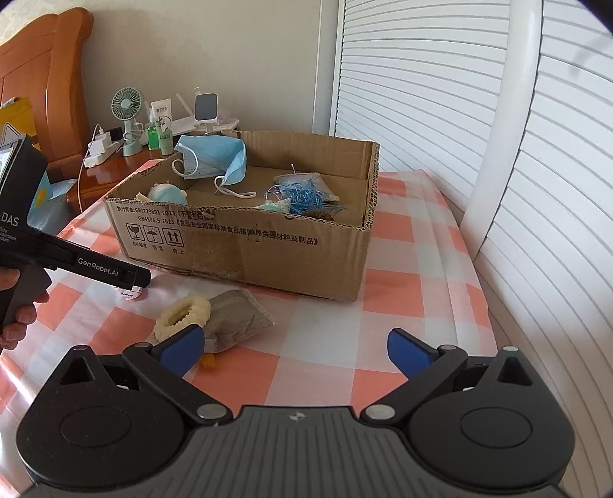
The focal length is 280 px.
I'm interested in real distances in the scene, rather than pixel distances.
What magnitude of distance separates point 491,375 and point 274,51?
105.4 cm

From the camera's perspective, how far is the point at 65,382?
57 mm

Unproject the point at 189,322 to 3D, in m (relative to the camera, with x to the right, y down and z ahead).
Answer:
(-0.072, 0.040, 0.181)

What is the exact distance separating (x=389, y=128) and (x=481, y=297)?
492 mm

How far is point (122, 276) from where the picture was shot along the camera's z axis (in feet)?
0.687

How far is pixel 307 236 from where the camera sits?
20.4 centimetres

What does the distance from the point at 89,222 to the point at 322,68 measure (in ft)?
2.930

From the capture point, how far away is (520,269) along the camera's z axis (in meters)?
0.263

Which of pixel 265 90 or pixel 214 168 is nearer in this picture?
pixel 214 168

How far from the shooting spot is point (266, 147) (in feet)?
1.379

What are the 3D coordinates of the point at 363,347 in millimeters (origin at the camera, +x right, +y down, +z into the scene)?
(52, 65, 211)

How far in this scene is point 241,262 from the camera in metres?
0.238

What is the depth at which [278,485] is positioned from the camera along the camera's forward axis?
0.036 meters

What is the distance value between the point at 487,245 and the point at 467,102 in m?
0.226

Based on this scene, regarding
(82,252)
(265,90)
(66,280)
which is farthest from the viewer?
(265,90)

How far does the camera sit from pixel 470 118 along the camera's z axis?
338 millimetres

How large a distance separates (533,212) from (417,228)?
15.3 cm

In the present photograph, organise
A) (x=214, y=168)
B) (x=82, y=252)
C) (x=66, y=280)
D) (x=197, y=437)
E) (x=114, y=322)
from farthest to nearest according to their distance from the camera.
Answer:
(x=214, y=168)
(x=66, y=280)
(x=114, y=322)
(x=82, y=252)
(x=197, y=437)

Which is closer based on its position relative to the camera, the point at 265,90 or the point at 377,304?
the point at 377,304

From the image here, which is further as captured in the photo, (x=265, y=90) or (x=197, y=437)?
(x=265, y=90)

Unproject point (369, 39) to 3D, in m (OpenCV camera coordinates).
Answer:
(0.196, -0.594, 0.569)

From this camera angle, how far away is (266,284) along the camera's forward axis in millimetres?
249

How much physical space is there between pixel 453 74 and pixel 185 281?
500 millimetres
